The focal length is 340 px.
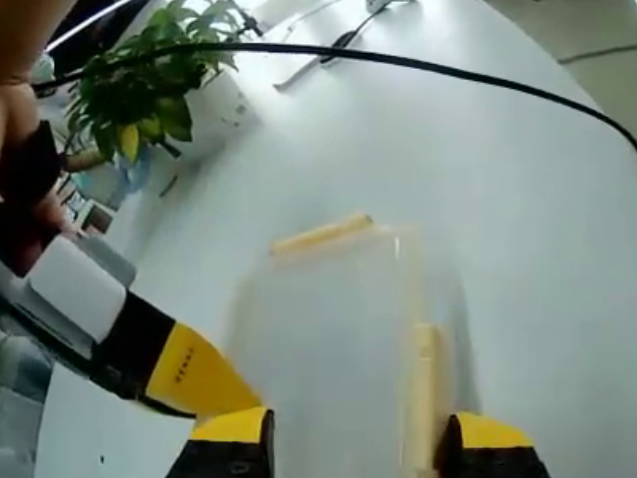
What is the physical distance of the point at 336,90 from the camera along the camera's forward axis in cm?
47.1

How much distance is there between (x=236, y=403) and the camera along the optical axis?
0.114 meters

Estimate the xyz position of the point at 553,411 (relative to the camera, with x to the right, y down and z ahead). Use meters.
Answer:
(0.110, 0.083, 0.117)

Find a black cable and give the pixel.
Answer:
(465, 74)

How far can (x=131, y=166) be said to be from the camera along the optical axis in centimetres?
65.9

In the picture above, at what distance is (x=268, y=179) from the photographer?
0.417 meters

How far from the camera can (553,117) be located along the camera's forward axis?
21.3 cm

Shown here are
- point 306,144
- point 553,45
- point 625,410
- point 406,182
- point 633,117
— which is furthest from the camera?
point 553,45

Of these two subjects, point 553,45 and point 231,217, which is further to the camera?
point 553,45

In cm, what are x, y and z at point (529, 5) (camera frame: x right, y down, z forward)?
(166.0, -202.4, 190.0)

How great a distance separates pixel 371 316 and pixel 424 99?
0.800 feet

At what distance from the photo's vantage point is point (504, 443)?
73 millimetres

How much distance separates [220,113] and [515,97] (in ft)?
1.656

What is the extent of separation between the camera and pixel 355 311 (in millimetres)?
222

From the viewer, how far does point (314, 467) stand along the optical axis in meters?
0.172

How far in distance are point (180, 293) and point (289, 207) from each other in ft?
0.586

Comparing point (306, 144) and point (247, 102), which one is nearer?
point (306, 144)

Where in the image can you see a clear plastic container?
[338, 407]

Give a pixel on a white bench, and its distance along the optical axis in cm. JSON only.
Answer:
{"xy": [561, 262], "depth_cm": 15.6}

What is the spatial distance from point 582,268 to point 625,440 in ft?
0.326
